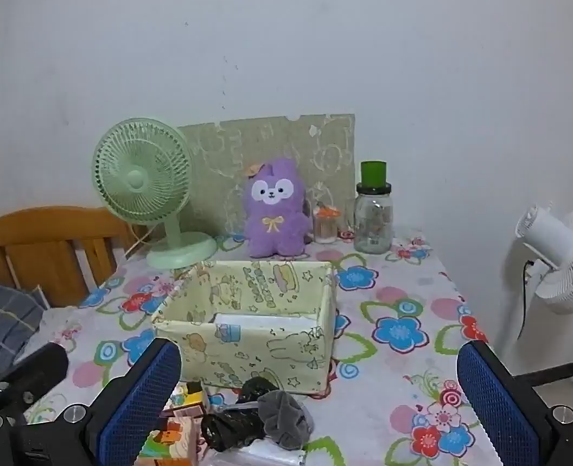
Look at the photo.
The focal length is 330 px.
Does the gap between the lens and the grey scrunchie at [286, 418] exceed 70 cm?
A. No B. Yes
A.
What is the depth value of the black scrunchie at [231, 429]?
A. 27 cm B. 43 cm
A.
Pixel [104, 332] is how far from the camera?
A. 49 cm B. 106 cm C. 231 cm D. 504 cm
A.
